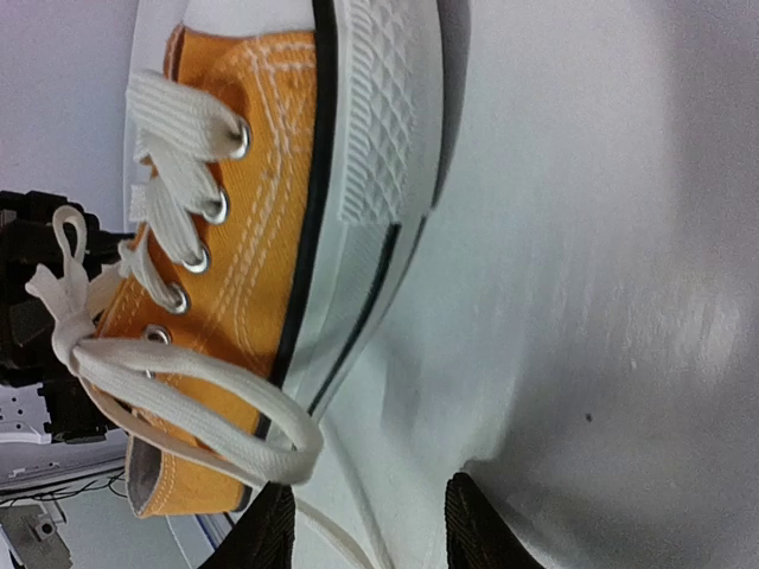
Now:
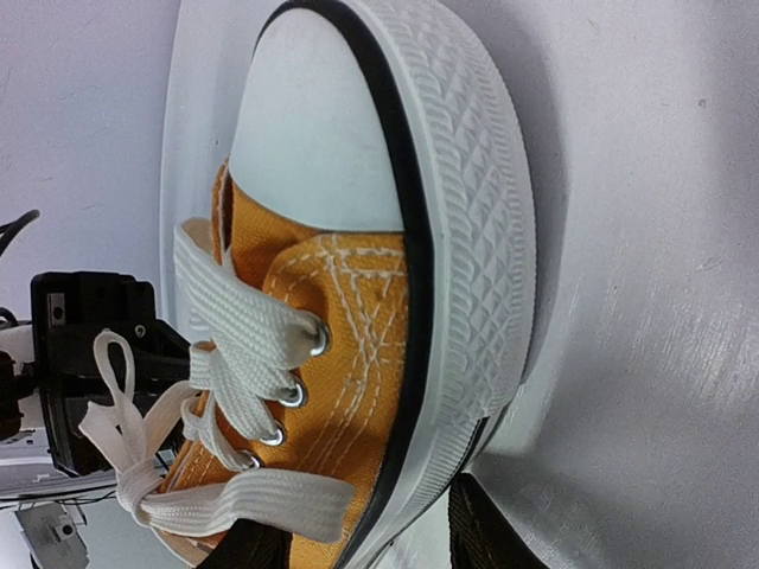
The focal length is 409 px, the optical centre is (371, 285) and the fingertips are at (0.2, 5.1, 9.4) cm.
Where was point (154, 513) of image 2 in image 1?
[85, 361]
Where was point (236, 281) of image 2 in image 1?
[174, 84]
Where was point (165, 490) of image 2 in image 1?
[98, 335]
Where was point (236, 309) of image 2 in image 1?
[171, 108]
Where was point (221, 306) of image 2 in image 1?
[159, 110]
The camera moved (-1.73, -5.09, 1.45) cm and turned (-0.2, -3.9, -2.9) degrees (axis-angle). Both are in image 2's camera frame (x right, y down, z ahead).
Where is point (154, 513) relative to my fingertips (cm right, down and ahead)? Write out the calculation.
In image 1: (85, 361)
Lens distortion: too large to triangulate
Depth ≈ 9.3 cm
Right of the camera ≈ -6.2 cm
Down from the camera ≈ 6.5 cm
From the fingertips = (right, down, depth) − fingertips = (-6.2, 6.5, 9.3) − (0.2, 5.1, 9.4) = (-6.4, 1.4, -0.1) cm
Between the fingers? no
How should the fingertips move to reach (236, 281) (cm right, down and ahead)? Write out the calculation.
In image 1: (174, 84)
Lens distortion: too large to triangulate
Depth ≈ 7.4 cm
Right of the camera = (x − centre x) × depth ÷ focal length = (236 − 371) × 7.4 ÷ 409 = -2.4 cm
Down from the camera = (y − centre y) × depth ÷ focal length = (281 − 285) × 7.4 ÷ 409 = -0.1 cm
From the fingertips = (right, down, depth) − fingertips = (-2.4, -0.1, 7.4) − (0.2, 5.1, 9.4) = (-2.6, -5.2, -2.0) cm
Between the fingers? no
